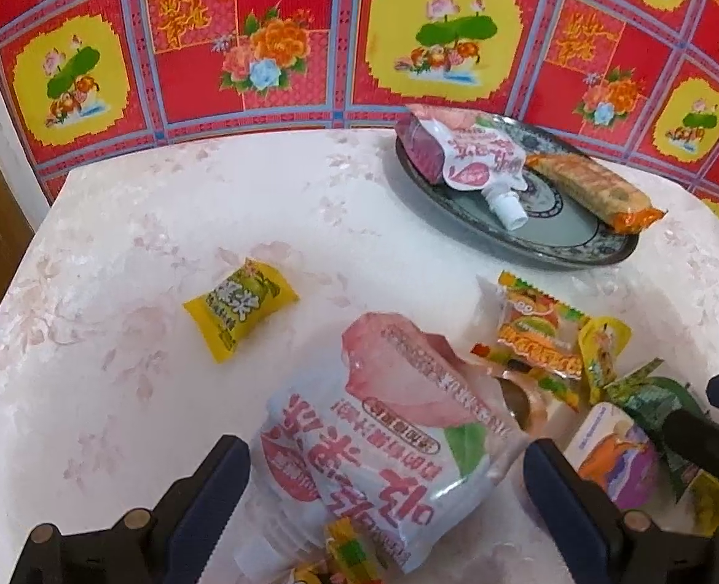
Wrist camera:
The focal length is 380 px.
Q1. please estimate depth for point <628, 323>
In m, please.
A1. About 0.175 m.

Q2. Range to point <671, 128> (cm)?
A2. About 26.8 cm.

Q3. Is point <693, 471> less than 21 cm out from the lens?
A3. Yes.

